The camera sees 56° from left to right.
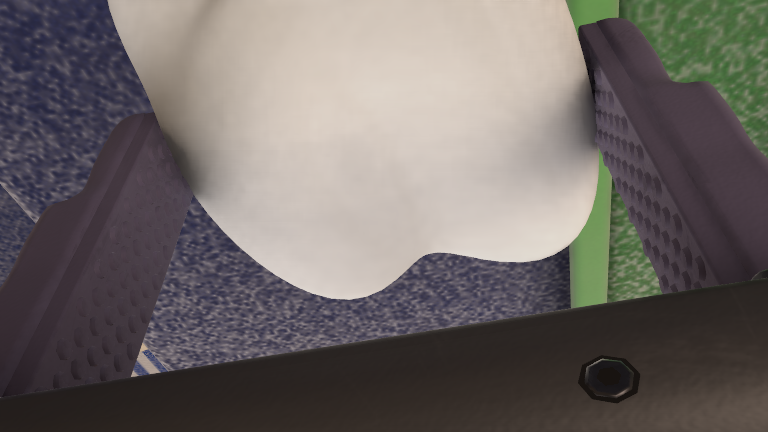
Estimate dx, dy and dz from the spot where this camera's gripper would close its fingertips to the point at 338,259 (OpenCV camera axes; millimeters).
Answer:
(-8, 31, 11)

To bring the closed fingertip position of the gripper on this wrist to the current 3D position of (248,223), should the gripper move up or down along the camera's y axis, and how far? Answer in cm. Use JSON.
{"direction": "down", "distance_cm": 2.3}

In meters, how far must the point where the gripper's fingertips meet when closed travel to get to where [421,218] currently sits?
0.025

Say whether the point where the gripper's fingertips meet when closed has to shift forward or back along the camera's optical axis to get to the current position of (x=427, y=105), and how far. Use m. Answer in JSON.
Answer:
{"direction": "back", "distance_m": 0.026}

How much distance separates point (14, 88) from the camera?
1.052 feet

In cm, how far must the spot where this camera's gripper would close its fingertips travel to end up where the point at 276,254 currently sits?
3.9

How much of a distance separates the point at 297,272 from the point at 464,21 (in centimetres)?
8.0

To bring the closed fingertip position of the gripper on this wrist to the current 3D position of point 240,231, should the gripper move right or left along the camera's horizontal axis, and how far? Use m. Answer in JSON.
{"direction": "left", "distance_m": 0.029}

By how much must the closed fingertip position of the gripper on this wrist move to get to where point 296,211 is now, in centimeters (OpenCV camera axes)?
(-1.5, 2.1, -0.4)

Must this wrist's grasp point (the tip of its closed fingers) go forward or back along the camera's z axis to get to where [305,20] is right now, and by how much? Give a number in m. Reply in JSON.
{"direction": "back", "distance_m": 0.040}

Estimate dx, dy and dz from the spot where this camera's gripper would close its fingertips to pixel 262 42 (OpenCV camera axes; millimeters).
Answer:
(-17, -6, -36)

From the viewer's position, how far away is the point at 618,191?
0.126 metres

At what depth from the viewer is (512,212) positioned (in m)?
0.154

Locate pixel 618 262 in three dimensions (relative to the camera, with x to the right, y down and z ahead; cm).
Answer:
(13.2, 2.6, 41.1)

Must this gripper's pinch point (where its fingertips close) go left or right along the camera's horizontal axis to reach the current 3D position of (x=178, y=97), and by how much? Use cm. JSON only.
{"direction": "left", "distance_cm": 3.5}

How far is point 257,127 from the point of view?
5.08 inches

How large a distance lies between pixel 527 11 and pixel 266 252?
82 millimetres

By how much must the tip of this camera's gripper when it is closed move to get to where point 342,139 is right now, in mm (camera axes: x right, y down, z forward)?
(-5, 8, -19)

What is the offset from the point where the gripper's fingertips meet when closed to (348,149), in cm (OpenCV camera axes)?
(-0.4, 1.0, -1.7)

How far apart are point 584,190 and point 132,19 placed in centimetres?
9.3
